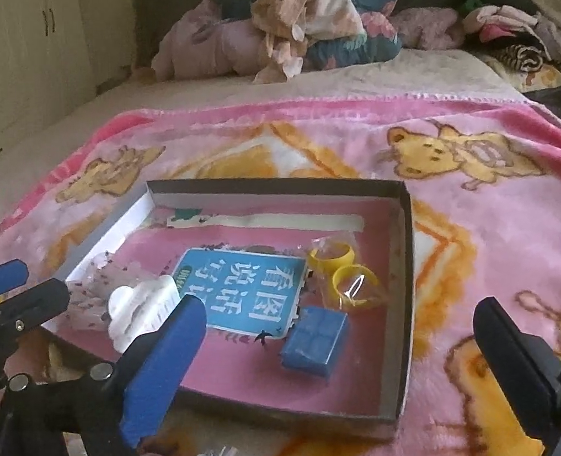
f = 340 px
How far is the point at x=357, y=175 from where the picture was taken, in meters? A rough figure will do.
0.41 m
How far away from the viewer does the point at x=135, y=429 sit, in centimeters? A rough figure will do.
7 cm
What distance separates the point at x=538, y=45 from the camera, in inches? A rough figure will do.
38 in
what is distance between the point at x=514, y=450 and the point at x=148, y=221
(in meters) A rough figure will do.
0.41 m
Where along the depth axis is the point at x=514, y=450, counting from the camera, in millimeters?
118 mm
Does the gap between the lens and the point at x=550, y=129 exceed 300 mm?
Yes
